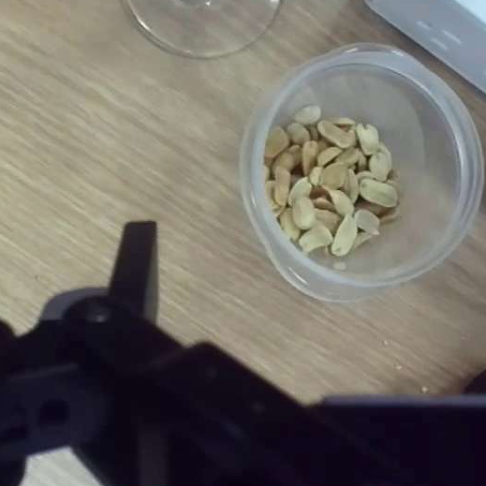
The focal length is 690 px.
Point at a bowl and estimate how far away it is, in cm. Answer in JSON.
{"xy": [367, 82], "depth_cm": 29.1}
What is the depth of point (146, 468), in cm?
9.8
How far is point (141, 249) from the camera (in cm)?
14.1
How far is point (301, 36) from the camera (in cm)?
32.7
